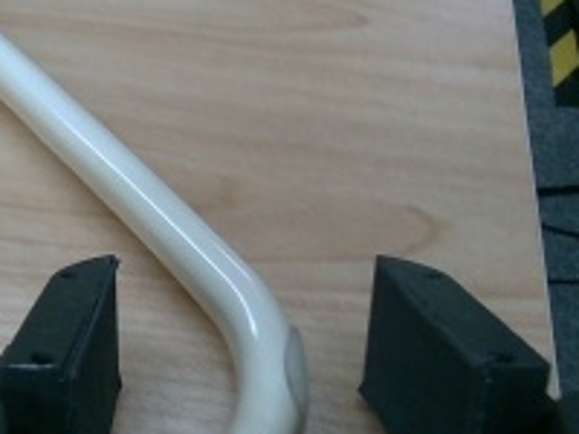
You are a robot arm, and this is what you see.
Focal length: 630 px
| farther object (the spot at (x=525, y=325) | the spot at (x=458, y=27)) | spot at (x=458, y=27) |
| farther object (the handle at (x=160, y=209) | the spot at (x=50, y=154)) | spot at (x=50, y=154) |
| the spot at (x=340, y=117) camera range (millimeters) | 151 |
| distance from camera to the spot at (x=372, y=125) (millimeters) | 151 |
